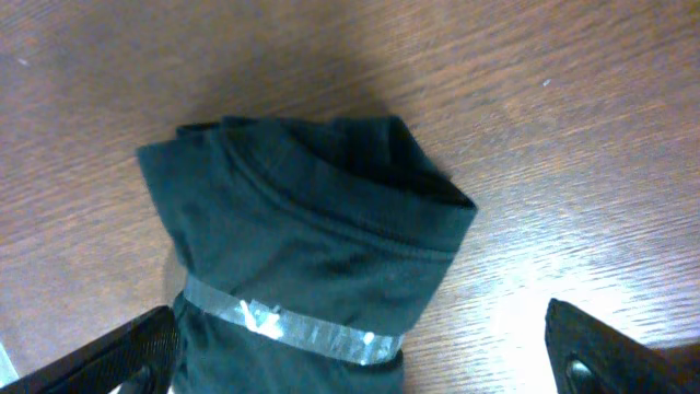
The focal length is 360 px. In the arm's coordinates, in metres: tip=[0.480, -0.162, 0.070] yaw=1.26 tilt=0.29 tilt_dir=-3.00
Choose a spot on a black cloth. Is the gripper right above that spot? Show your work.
Black cloth: at (317, 218)
Spot straight below the gripper: (361, 267)
Error right in the picture ≈ -0.017 m
Error up in the picture ≈ 0.019 m
Picture right, in the arm's axes = (cos(yaw), sin(yaw)) = (cos(1.26), sin(1.26)) = (0.306, 0.952)
Picture up, in the arm's axes = (-sin(yaw), cos(yaw)) = (-0.952, 0.306)
Move = error right × picture right + error up × picture up = -0.017 × (0.306, 0.952) + 0.019 × (-0.952, 0.306) = (-0.023, -0.010) m
Target = tip + move = (0.480, -0.162) + (-0.023, -0.010) = (0.457, -0.172) m
Distance to move = √((-0.023)² + (-0.010)²) = 0.025 m
Lined up (within 0.02 m)? 0.025 ≥ 0.02, so no
